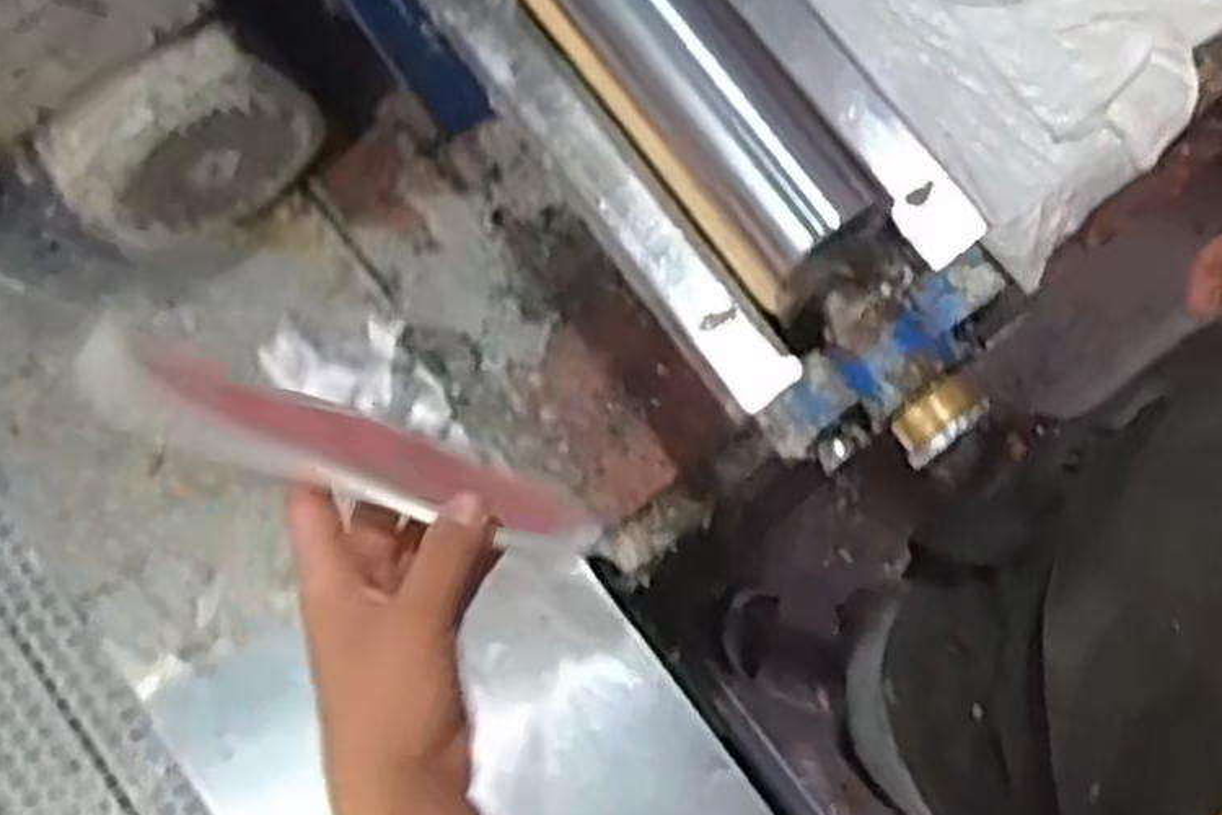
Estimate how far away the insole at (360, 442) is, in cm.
49.0
